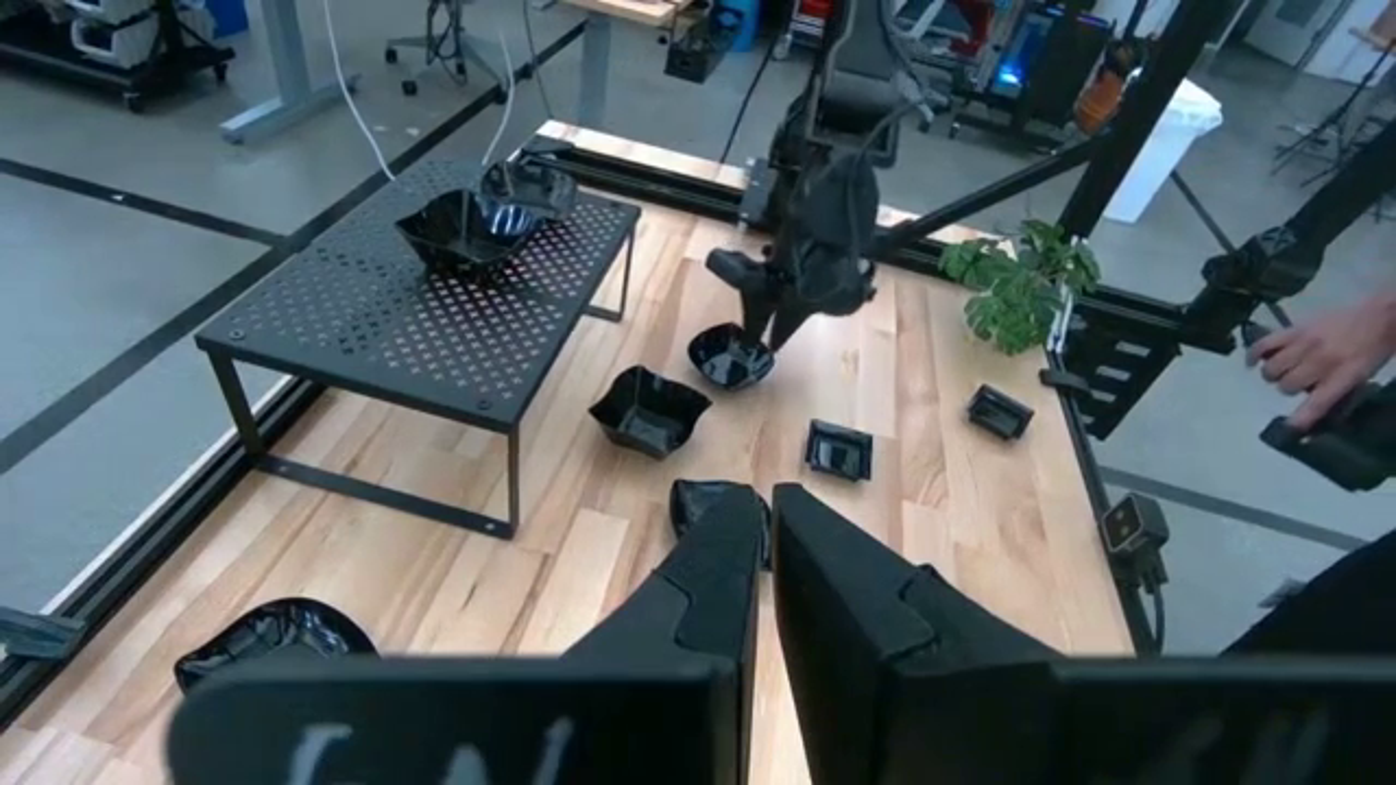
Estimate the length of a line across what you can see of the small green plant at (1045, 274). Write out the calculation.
Physical size: about 16.6 cm
Edges: (965, 307), (1093, 256)
Size in pixels = sqrt((1093 - 965)^2 + (307 - 256)^2) = 138 px
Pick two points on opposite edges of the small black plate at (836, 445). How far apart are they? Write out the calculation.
Physical size: about 6.1 cm
Edges: (808, 443), (871, 459)
Size in pixels = sqrt((871 - 808)^2 + (459 - 443)^2) = 65 px
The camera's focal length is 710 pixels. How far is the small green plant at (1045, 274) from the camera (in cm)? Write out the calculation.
Depth = focal length * physical size / size in pixels = 710 * 16.6 / 138 = 85.4 cm
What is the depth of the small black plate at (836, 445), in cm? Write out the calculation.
Depth = focal length * physical size / size in pixels = 710 * 6.1 / 65 = 66.6 cm
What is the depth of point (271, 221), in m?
2.170
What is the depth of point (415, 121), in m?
2.782
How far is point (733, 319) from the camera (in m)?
0.805
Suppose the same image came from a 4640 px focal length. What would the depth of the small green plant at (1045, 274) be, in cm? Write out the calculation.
Depth = focal length * physical size / size in pixels = 4640 * 16.6 / 138 = 558.1 cm
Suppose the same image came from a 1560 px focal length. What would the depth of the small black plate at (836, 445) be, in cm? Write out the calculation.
Depth = focal length * physical size / size in pixels = 1560 * 6.1 / 65 = 146.4 cm
